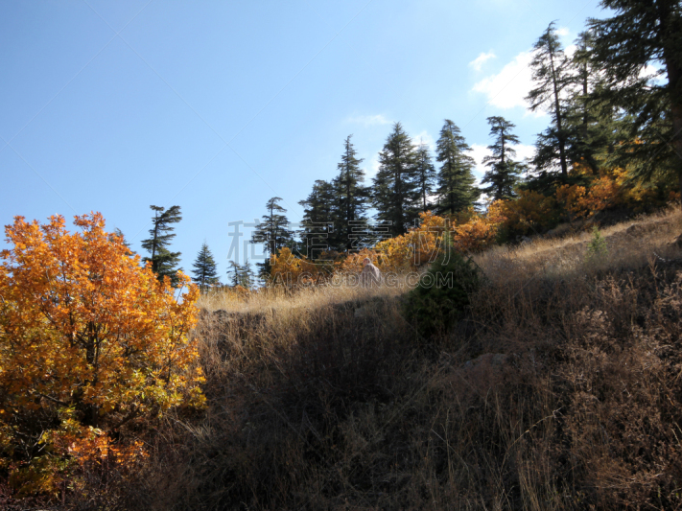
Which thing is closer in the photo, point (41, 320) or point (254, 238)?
point (41, 320)

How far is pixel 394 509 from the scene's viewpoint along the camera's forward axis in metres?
3.41

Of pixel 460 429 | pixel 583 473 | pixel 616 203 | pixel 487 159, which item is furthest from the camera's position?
pixel 487 159

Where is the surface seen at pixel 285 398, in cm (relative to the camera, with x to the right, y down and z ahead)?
(-79, 203, 508)

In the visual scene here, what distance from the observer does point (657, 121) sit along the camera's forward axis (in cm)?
986

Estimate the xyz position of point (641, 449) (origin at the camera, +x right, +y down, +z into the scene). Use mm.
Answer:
(2839, 1832, 3402)

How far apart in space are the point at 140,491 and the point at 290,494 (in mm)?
1576

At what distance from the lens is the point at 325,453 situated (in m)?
4.25

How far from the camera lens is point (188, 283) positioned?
5389 millimetres

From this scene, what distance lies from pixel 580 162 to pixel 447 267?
20.2 metres

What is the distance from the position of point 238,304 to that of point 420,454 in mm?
6452

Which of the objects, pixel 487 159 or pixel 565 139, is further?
pixel 487 159

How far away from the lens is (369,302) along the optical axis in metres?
7.80

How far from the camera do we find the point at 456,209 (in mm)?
31509

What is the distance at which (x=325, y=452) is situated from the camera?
4.24 m

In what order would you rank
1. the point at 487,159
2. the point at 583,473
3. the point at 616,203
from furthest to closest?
the point at 487,159, the point at 616,203, the point at 583,473

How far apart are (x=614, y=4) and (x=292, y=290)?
40.3 feet

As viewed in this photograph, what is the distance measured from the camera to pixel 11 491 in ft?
12.4

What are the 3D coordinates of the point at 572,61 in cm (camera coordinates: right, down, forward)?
(710, -595, 1104)

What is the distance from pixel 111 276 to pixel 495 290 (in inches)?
234

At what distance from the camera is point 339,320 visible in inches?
277

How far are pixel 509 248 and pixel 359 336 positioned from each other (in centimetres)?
1058

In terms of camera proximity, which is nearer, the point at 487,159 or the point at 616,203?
the point at 616,203
